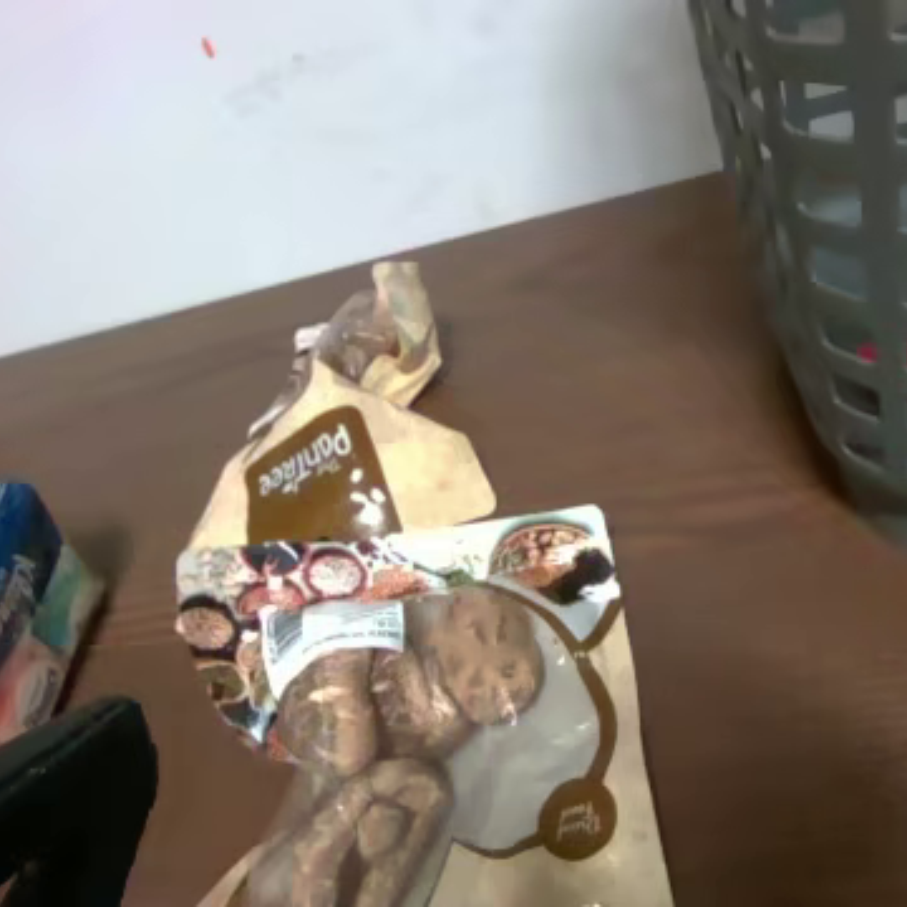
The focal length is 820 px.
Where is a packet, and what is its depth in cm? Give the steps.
Pixel: (429, 678)
Endpoints: (243, 740), (637, 704)
Apparent size = sqrt((637 - 243)**2 + (740 - 704)**2) = 396 px
Real size ~ 12.8 cm
Depth = focal length * real size / apparent size = 820 * 12.8 / 396 = 26.5 cm
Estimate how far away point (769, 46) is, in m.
0.172
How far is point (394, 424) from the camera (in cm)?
37.3
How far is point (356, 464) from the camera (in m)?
0.359
